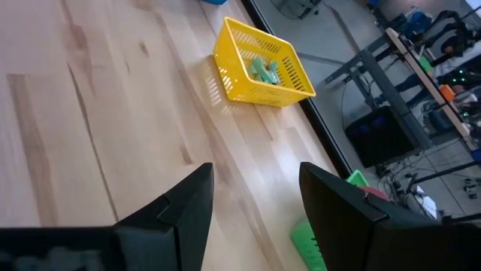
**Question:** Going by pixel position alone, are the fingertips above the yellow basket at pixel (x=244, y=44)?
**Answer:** No.

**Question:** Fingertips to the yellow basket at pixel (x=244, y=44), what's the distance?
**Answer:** That's about 12.6 inches.

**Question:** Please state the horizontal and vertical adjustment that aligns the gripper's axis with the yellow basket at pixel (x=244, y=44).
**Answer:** Move 0.1 inches to the left and 2.1 inches up.

